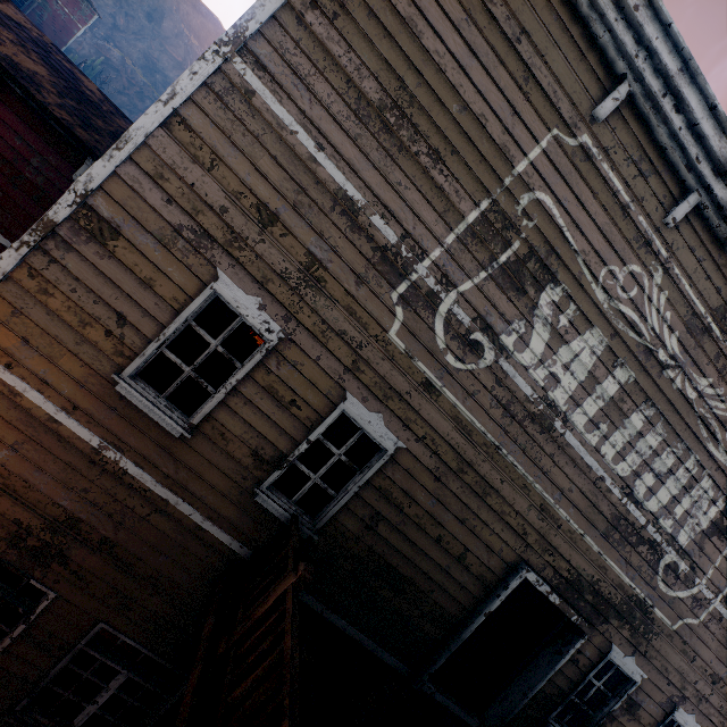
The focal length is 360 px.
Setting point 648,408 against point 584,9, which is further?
point 648,408

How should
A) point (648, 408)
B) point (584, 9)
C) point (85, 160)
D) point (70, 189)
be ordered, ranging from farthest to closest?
point (85, 160) → point (648, 408) → point (584, 9) → point (70, 189)

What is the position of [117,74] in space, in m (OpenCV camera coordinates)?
(-33.81, -39.74, 49.97)

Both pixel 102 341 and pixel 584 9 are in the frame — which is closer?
pixel 102 341

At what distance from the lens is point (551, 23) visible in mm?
4238

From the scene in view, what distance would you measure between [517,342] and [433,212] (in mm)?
1974

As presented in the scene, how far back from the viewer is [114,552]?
4.27 meters

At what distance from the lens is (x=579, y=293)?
189 inches

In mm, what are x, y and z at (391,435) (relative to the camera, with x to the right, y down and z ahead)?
(353, 915, 4609)

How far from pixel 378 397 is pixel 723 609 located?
7.09 metres

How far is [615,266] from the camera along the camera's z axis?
484 centimetres

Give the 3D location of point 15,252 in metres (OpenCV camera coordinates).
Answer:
(-3.49, -1.11, 3.64)

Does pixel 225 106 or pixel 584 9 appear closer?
pixel 225 106

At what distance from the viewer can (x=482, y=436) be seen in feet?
16.0

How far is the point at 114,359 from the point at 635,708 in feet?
31.4

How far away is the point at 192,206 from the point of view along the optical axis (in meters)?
3.87

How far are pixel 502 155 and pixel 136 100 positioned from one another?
66.8 meters

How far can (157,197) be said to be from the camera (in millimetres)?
3805

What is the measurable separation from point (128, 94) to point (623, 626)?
71.1 m

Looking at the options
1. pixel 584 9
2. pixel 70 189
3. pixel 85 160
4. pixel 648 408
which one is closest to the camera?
pixel 70 189

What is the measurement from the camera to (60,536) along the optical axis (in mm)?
4125

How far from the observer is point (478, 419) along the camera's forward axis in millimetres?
4816

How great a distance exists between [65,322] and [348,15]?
14.5ft
